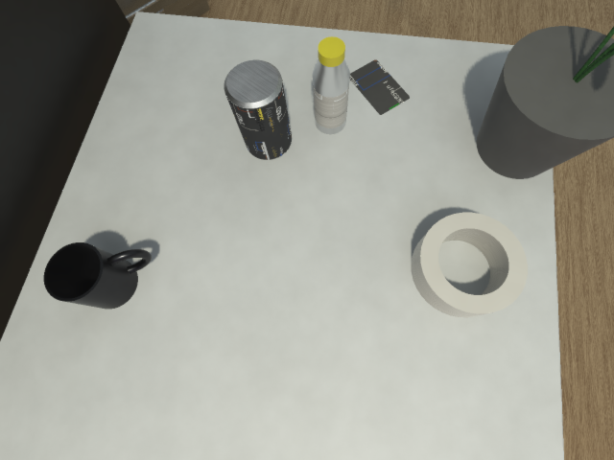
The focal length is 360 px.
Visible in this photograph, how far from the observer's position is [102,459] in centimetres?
39.9

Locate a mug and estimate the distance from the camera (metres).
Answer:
[83,272], 0.448 metres

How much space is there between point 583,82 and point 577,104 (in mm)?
29

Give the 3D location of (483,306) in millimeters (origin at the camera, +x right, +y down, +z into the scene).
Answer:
(187, 81, 383)

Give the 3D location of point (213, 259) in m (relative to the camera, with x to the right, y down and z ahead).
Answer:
(-0.121, 0.038, 0.465)

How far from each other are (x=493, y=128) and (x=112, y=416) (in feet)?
1.82

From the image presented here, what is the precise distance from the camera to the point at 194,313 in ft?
1.46

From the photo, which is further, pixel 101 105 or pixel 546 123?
pixel 101 105

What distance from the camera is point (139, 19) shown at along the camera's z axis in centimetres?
60.3

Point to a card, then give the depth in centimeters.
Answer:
(378, 87), 53.4 centimeters

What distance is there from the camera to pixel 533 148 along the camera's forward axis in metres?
0.39

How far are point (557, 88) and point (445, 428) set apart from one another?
37.7 cm

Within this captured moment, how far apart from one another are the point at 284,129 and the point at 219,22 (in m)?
0.28

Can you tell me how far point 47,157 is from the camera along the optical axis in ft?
1.71

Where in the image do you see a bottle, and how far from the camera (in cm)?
(331, 86), 42.2 cm

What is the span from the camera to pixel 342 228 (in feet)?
1.54

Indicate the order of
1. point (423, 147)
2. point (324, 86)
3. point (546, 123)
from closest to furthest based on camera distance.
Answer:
point (546, 123), point (324, 86), point (423, 147)

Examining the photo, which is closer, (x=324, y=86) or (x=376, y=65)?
(x=324, y=86)

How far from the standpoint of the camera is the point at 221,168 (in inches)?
19.93

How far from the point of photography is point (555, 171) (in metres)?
1.31
